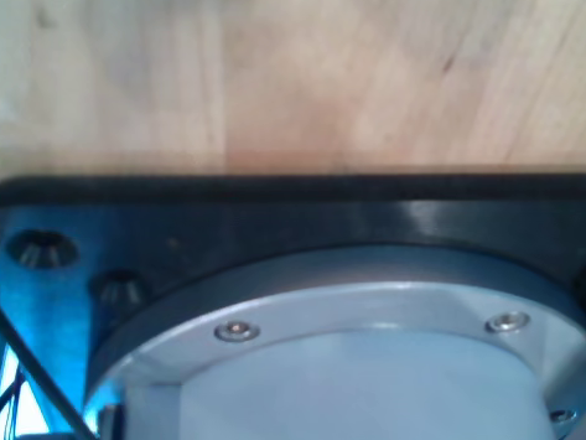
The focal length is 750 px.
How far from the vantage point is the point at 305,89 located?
11.8 centimetres

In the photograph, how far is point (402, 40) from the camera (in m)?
0.112

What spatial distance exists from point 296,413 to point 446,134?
5.6 centimetres

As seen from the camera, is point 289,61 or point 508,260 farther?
point 508,260

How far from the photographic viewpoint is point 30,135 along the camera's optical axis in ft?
0.398

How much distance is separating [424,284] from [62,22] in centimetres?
7.5

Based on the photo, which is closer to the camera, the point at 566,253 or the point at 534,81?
the point at 534,81

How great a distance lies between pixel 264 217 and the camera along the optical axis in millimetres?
132

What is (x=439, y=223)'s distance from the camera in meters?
0.137

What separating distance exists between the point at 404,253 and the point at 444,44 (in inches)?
1.61

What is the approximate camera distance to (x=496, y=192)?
135 mm

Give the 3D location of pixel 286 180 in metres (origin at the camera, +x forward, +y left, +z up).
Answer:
(0.132, 0.001, 0.007)

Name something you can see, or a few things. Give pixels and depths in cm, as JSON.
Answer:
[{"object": "black mounting plate", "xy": [331, 213], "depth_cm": 13.3}, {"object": "grey metal flange", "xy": [356, 320], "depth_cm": 14.4}]

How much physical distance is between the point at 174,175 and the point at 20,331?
0.051 m

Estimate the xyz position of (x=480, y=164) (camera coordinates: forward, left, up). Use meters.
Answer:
(0.135, -0.034, 0.010)

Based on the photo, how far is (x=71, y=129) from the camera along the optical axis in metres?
0.121

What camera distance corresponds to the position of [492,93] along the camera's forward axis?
4.79 inches
